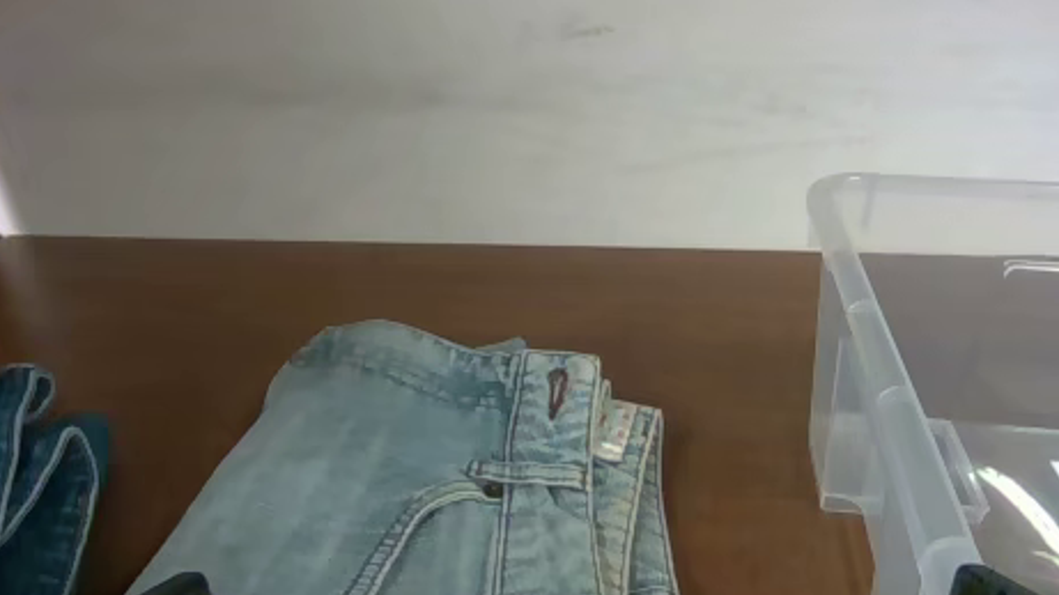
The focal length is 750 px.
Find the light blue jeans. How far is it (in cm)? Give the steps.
Position in the image: (419, 538)
Edge pixels: (171, 535), (667, 541)
Apparent size = sqrt((667 - 171)**2 + (541 - 535)**2) = 496 px
Physical size ~ 19.7 cm
Depth = focal length * physical size / apparent size = 750 * 19.7 / 496 = 29.8 cm
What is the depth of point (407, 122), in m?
0.595
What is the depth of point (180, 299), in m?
0.553
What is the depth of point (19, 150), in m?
0.630
